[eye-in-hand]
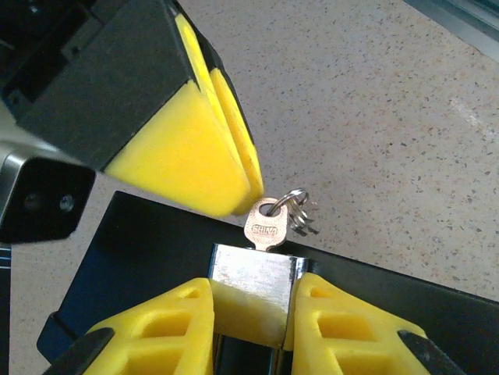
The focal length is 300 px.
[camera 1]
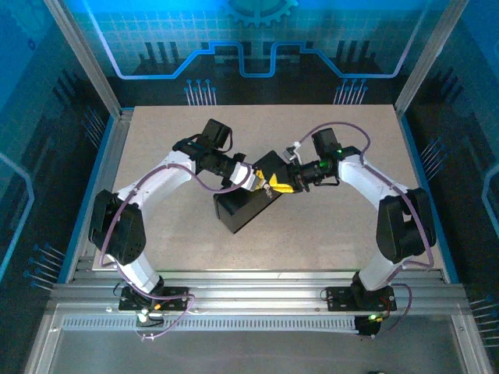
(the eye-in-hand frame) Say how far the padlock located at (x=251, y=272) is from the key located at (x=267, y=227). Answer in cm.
1.6 cm
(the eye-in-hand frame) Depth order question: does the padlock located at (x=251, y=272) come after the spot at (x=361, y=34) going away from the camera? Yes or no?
no
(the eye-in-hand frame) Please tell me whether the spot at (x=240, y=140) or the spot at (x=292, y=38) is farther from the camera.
the spot at (x=292, y=38)
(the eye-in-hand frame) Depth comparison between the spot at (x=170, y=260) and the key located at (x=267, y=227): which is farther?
the spot at (x=170, y=260)
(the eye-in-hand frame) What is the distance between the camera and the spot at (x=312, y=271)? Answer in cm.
10.1 cm
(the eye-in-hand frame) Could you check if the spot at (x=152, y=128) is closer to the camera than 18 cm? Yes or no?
yes
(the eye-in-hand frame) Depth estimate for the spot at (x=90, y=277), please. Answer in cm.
15.0 cm
